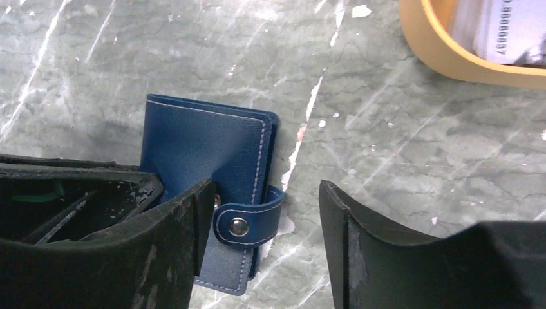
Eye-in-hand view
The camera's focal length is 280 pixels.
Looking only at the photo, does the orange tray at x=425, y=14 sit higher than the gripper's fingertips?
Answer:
yes
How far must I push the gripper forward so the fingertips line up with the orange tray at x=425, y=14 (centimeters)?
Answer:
2.2
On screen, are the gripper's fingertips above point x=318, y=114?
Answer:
no
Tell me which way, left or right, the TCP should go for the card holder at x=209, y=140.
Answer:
left
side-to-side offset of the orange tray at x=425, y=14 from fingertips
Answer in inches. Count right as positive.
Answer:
2.3
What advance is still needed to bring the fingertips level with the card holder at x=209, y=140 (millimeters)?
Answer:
19
